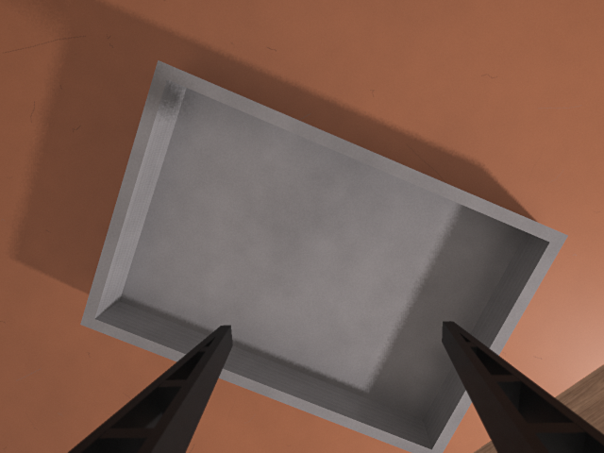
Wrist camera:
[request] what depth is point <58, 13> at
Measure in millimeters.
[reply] 200
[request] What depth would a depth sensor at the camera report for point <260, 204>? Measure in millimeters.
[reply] 207
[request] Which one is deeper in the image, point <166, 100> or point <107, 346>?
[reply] point <107, 346>
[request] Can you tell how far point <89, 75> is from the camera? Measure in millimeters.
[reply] 205
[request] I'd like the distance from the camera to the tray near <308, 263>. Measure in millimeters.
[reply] 212
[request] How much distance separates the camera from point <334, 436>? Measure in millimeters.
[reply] 237
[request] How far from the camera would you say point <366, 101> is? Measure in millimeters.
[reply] 193
